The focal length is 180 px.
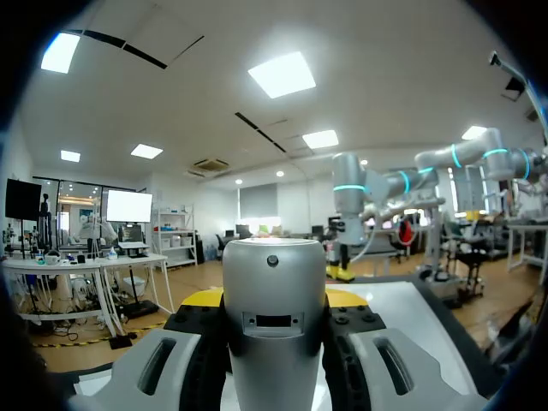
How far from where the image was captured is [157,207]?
159.01 inches

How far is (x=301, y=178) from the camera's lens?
5367mm

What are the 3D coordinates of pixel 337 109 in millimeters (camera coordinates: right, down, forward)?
(885, -1526, 2286)

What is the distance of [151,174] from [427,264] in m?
6.104

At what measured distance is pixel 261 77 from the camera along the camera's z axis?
1.551 metres

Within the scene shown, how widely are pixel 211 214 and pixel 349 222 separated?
18.184 feet

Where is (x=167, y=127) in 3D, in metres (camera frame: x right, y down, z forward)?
(-1.777, -1.359, 2.285)

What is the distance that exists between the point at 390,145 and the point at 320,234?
296.1cm

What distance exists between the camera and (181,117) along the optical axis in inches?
84.53

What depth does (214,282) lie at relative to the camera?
3159 mm

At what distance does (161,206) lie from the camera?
415.7 cm

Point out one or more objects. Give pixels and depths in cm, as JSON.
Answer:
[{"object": "probe", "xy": [274, 342], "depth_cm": 6.5}]

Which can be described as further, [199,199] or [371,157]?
[199,199]

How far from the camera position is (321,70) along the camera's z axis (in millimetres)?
1535

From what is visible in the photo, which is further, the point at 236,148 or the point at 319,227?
the point at 319,227

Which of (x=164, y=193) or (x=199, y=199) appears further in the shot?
(x=199, y=199)

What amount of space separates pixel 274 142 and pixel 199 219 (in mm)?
3346

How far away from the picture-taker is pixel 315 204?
5.203 meters
